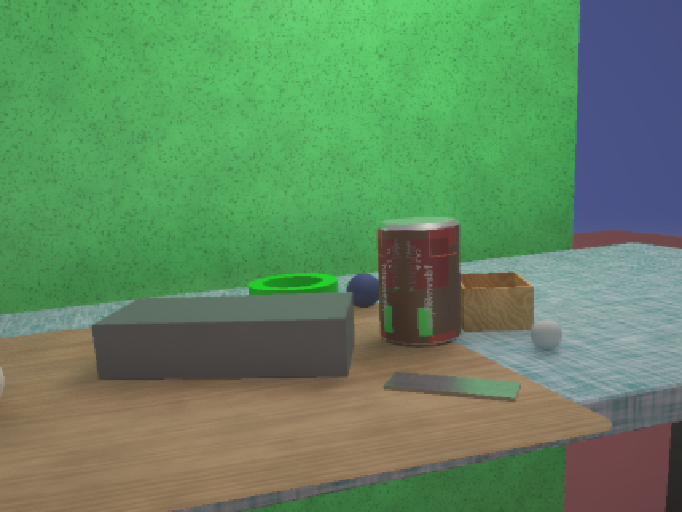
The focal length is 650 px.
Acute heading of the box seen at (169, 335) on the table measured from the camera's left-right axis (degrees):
4 deg
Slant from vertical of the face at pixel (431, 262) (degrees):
0 deg
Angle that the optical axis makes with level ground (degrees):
8 deg
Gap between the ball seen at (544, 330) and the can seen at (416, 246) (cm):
6.3 cm
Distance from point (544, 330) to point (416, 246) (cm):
12.7 cm
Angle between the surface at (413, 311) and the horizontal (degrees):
90 deg
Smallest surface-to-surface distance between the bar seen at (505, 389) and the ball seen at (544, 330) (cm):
8.8 cm
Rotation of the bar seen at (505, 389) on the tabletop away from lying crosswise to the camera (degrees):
21 deg
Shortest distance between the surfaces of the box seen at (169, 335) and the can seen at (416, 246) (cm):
2.5 cm
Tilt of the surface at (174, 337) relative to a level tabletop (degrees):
90 deg
